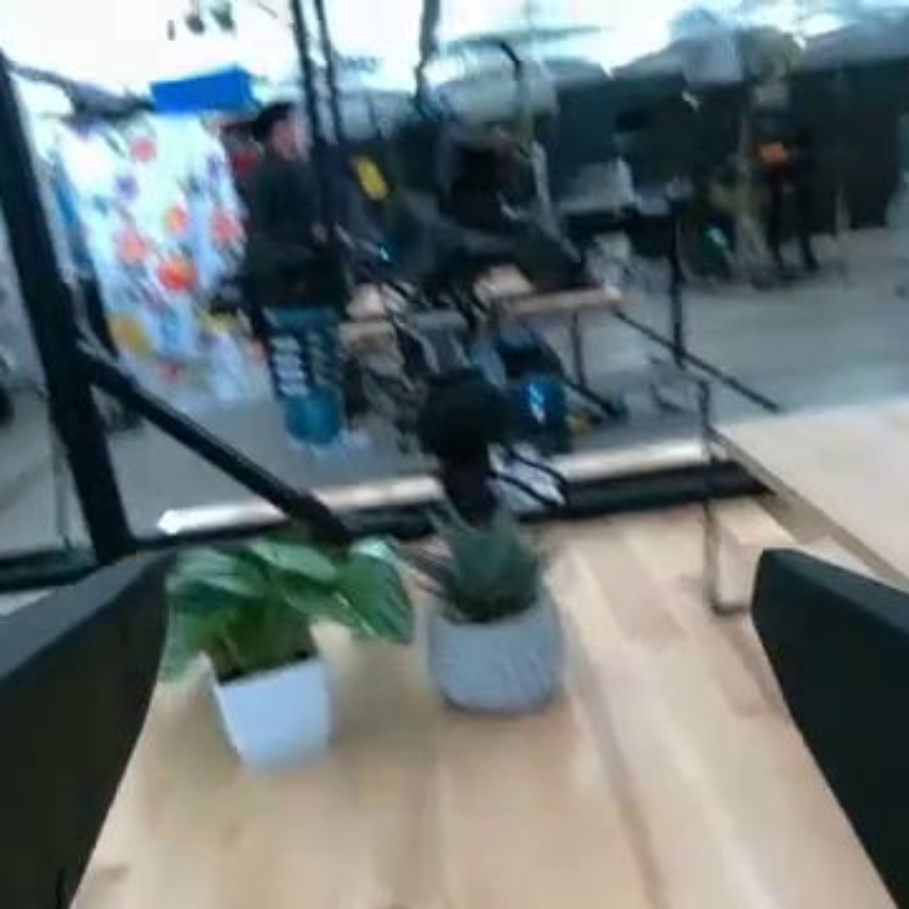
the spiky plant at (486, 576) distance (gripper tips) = 0.43 metres.
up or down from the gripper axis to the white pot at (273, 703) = Down.
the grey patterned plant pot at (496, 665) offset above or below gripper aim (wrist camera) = Down 0.25 metres.
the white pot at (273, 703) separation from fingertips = 0.42 metres.
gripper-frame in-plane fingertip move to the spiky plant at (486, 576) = Right 0.05 metres / down 0.21 metres.
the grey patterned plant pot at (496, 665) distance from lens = 0.51 metres.
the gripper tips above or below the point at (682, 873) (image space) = Above.
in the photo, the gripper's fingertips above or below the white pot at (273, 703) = Above.
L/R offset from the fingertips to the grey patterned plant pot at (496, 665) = Right 0.05 metres.
